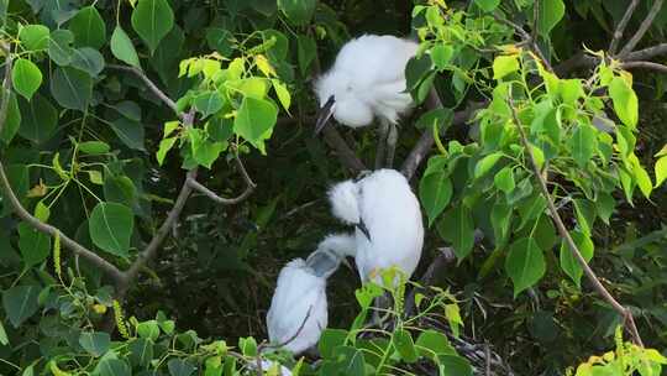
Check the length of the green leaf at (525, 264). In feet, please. Roughly 0.4 feet.
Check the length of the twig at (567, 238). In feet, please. Roughly 1.6 feet.
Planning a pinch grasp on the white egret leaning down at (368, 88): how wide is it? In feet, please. Roughly 0.7 feet.
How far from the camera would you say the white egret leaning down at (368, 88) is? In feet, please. Roughly 14.2 feet.
